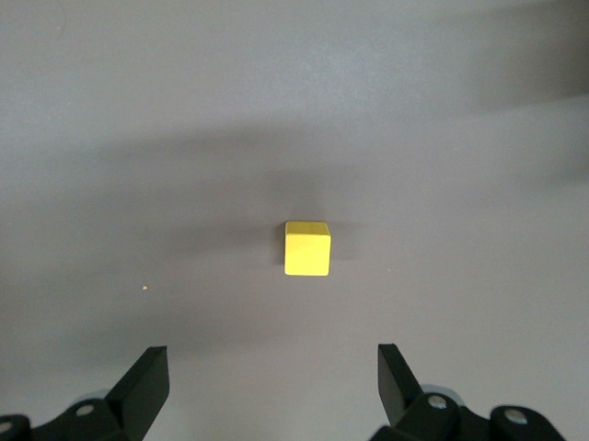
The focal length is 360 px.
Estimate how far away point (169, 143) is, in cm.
40.2
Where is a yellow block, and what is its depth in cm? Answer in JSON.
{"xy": [307, 247], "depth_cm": 39.1}
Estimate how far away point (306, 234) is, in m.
0.390
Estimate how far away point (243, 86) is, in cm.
38.6
